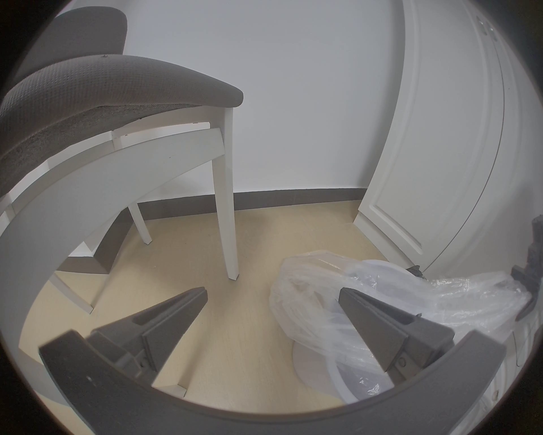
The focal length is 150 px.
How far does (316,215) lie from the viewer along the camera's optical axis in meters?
0.729

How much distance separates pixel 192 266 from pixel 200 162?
0.384 meters

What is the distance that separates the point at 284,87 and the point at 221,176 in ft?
1.529

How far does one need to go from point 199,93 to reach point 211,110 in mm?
92

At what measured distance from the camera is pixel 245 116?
0.452 meters

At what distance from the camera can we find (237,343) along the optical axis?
271 millimetres

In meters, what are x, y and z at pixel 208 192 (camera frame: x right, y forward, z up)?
(-0.270, 0.588, 0.108)

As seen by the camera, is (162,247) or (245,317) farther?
(162,247)

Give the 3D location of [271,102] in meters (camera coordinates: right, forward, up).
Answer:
(0.000, 0.446, 0.417)

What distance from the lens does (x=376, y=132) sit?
62.9 centimetres

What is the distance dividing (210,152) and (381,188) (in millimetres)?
637

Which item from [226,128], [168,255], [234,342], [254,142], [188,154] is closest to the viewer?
[188,154]

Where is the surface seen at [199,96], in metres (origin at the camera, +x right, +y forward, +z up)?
(-0.058, 0.090, 0.098)

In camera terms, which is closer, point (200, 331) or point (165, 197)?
point (200, 331)

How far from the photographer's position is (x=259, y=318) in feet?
1.081

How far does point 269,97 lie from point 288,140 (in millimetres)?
184

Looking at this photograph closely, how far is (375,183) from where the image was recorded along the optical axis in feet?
1.753

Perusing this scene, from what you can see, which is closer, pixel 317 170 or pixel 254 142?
pixel 254 142

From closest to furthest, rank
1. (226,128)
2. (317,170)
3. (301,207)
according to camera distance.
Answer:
(226,128), (317,170), (301,207)

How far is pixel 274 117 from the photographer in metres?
0.485

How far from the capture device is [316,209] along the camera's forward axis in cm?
77.4

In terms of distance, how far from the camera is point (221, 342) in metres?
0.267

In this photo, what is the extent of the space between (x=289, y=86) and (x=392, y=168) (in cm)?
49.5
